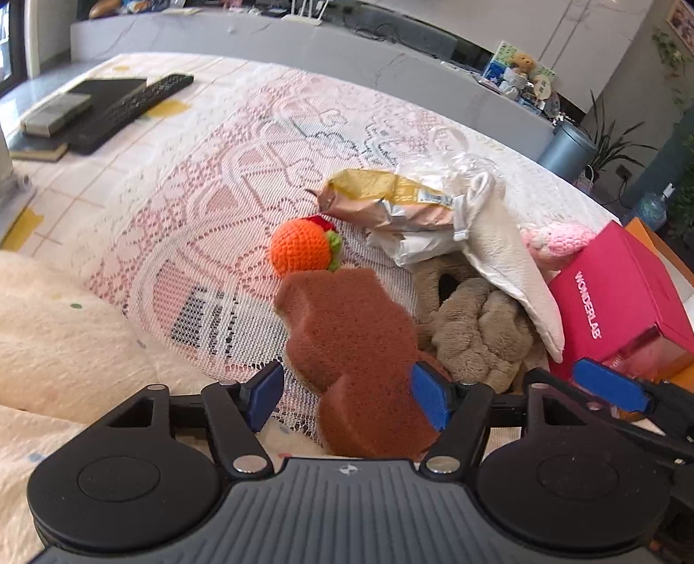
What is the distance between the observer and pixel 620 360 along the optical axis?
18.2 cm

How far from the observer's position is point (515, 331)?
0.179 meters

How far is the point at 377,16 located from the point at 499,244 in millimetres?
1777

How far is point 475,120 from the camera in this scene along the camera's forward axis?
1.472 m

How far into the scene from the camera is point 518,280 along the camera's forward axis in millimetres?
186

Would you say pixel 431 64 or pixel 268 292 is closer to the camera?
pixel 268 292

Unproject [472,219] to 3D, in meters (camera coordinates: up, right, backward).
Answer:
(0.038, 0.076, -0.187)

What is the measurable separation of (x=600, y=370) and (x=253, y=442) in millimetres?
199

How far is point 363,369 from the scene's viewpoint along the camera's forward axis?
0.138 m

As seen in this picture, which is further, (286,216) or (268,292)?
(286,216)

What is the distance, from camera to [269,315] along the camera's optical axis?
0.665 feet

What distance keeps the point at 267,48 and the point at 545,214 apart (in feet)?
5.034

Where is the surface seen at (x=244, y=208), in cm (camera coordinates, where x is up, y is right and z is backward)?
(5.9, -8.1, -25.0)

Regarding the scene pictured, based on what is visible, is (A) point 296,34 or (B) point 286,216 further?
(A) point 296,34

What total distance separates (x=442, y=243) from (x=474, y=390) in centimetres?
14.9

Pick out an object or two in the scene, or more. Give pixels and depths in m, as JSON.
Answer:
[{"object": "tan plush", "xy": [473, 330], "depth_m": 0.184}, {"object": "brown sponge", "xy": [346, 330], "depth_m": 0.151}, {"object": "pink knitted toy", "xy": [557, 242], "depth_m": 0.249}, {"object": "orange crochet ball", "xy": [299, 251], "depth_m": 0.200}, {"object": "gold foil bag", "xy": [390, 203], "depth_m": 0.220}, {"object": "white fleece mitten", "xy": [500, 251], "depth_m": 0.188}]

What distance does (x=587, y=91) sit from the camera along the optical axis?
1.320 metres

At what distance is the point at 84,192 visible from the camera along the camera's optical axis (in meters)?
0.213
